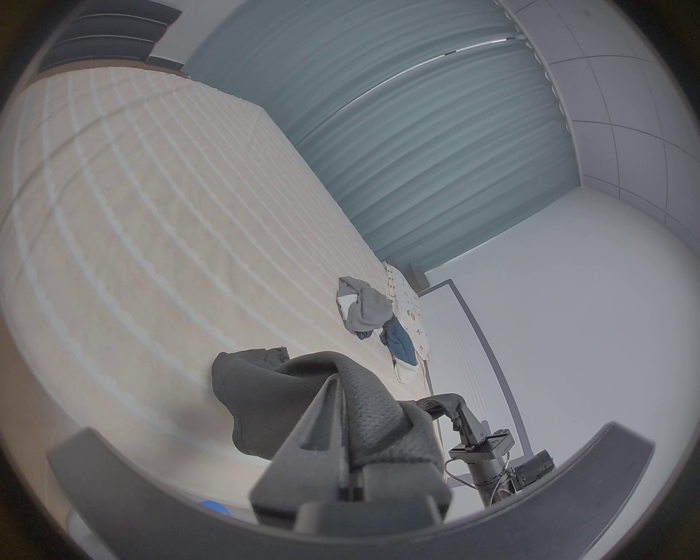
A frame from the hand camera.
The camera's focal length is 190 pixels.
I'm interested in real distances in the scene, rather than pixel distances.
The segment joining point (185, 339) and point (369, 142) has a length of 162.6 centimetres.
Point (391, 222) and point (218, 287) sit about 157.8 centimetres from each other.
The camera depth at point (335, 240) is 88.5 centimetres.
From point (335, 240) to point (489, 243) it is 163.6 centimetres.
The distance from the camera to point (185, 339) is 20.5 centimetres.
